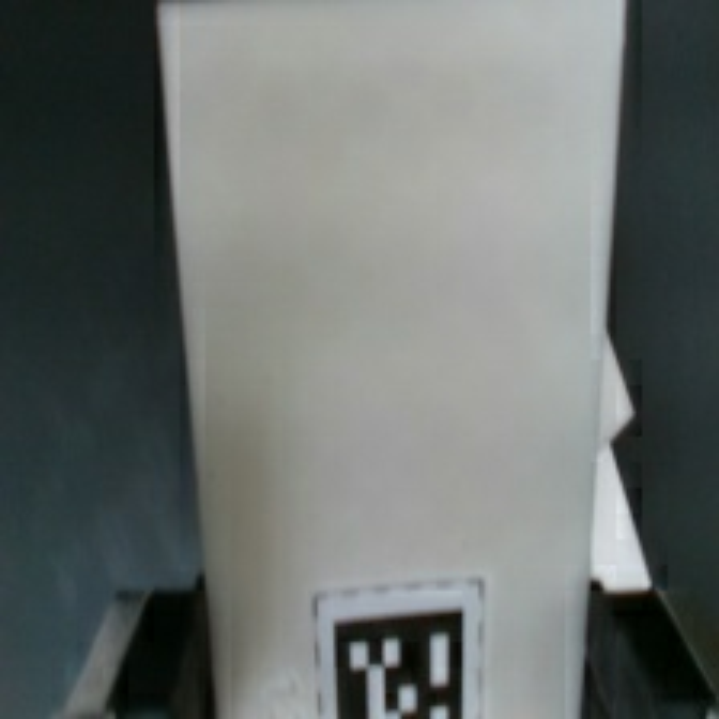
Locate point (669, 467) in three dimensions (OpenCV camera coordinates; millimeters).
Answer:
(148, 31, 247)

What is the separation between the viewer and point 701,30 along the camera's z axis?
0.212 meters

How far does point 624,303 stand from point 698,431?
2.12 inches

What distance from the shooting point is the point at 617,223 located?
0.228 m

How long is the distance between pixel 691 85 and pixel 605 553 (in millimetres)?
121

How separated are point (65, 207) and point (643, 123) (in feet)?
0.832

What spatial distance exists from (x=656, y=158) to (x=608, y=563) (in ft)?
0.343

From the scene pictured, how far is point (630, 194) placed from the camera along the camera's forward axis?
0.741 ft

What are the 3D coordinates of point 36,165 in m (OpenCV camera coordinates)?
(-0.144, -0.047, 0.223)

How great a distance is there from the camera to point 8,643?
10.46 inches

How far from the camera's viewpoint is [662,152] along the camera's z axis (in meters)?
0.222

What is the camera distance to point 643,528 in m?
0.250

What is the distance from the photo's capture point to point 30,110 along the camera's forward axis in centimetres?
22.0

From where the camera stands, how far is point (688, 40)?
0.213 meters

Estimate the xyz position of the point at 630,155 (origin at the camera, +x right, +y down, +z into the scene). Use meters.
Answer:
(0.116, -0.049, 0.223)

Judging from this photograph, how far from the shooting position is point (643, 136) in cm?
22.1
